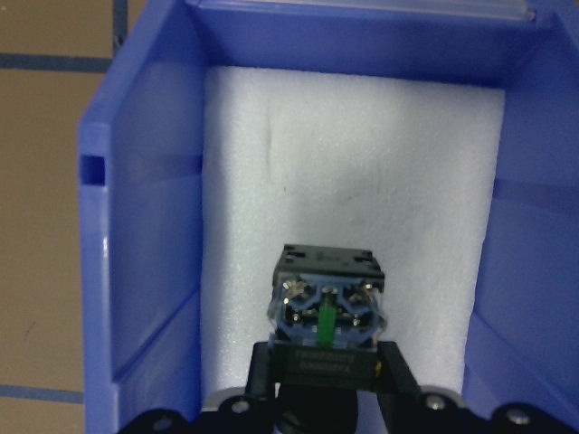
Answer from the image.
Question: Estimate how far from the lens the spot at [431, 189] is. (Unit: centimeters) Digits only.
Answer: 24.6

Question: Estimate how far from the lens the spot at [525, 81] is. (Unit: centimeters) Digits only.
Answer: 21.9

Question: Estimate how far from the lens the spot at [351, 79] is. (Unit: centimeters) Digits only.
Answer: 24.1

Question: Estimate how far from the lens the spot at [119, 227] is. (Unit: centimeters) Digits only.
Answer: 15.8

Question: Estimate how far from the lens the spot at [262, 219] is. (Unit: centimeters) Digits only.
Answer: 25.3

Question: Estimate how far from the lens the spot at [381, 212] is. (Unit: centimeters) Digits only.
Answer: 24.9

